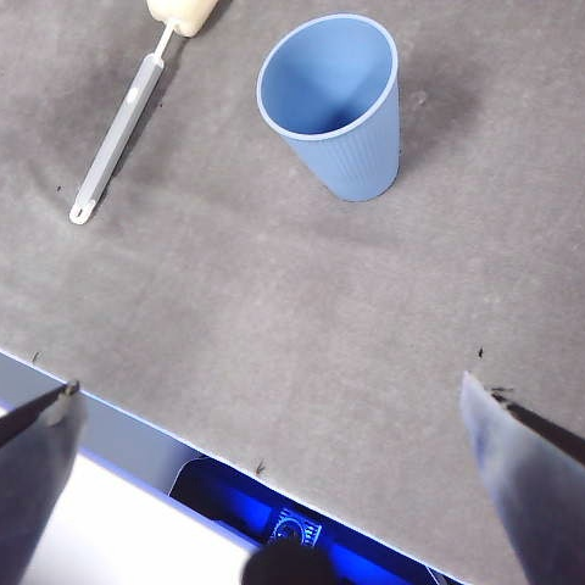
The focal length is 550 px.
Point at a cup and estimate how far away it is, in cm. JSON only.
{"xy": [327, 88], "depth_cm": 37.2}
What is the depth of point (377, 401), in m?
0.359
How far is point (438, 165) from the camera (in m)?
0.393
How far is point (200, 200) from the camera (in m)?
0.451
